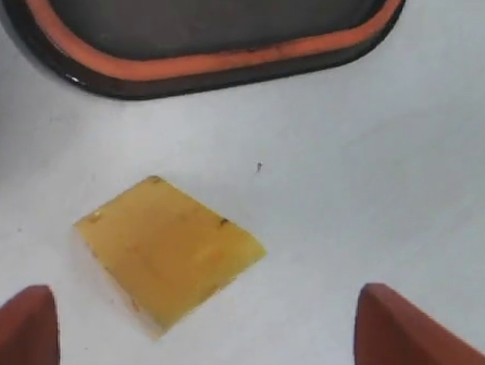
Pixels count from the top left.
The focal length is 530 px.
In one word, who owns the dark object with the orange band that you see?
Unknown
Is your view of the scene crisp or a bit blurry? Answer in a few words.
A bit blurry
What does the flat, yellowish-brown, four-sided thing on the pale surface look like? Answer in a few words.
A thin sheet or square piece
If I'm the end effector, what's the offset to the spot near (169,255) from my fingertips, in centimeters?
1.0 to the left / 0.5 up / 2.4 forward
